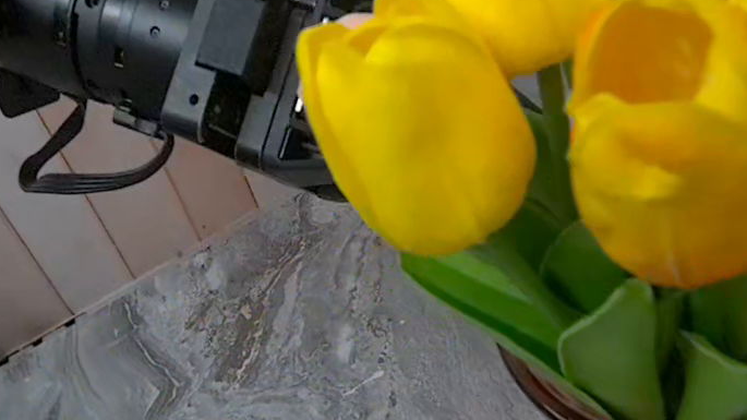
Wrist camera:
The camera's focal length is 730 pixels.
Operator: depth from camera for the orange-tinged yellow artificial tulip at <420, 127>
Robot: 11.3 centimeters
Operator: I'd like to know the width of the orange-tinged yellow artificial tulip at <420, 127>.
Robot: 3.1 centimeters
